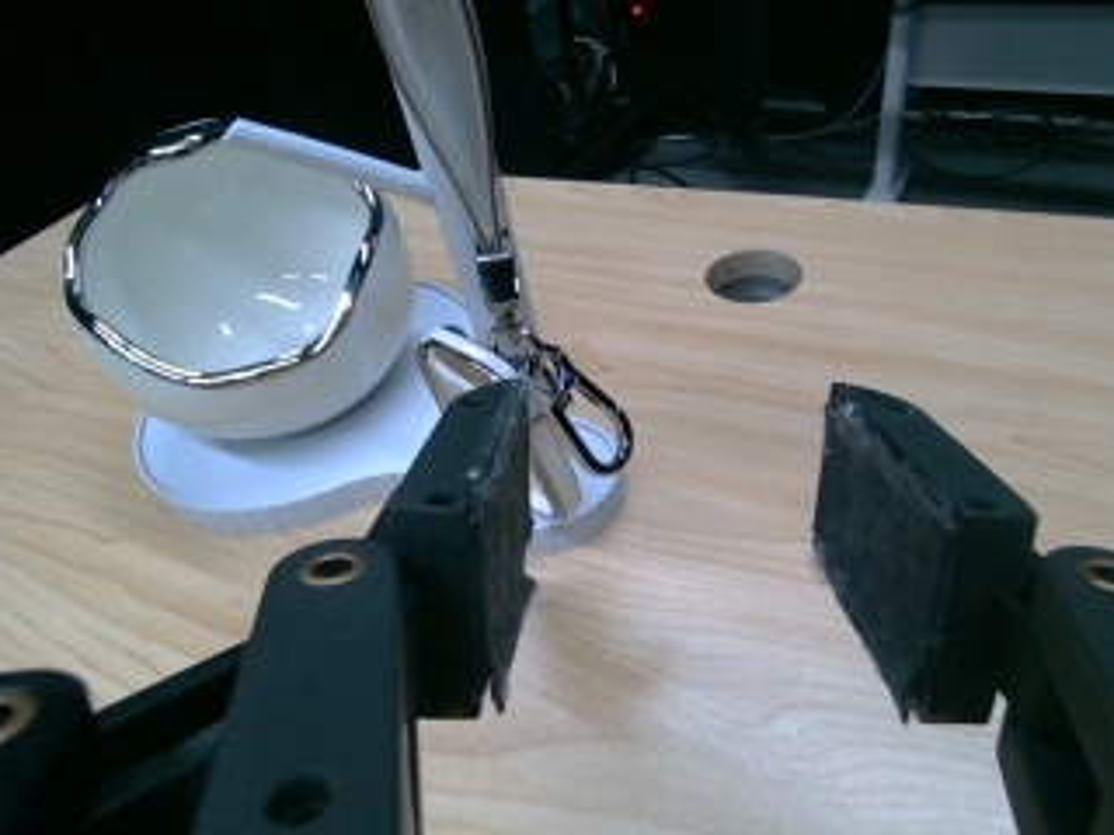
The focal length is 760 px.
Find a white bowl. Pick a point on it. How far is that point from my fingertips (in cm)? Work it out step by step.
Where the fingertips would meet: pixel (674, 461), depth ≈ 11.2 cm
White bowl: pixel (238, 287), depth ≈ 35.5 cm
Ahead = object depth - fingertip depth = 35.5 - 11.2 = 24.3 cm
Right of the fingertips ≈ -18.6 cm
Down from the fingertips ≈ -6.8 cm
Distance = √(ahead² + right² + down²) = √(24.3² + (-18.6)² + (-6.8)²) = 31.3 cm
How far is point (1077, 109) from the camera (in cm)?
172.2
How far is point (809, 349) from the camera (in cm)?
34.7
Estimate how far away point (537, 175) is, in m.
1.689
